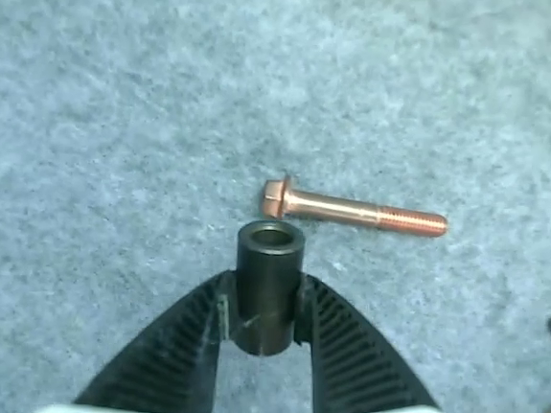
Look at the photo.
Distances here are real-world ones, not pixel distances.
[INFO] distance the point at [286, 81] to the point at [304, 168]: 3.5 cm.
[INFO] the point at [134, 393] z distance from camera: 7.8 cm.
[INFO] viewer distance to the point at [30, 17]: 17.0 cm.
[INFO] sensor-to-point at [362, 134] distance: 17.3 cm.
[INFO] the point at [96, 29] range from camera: 16.9 cm.
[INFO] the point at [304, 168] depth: 17.8 cm.
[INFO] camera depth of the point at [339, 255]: 18.6 cm.
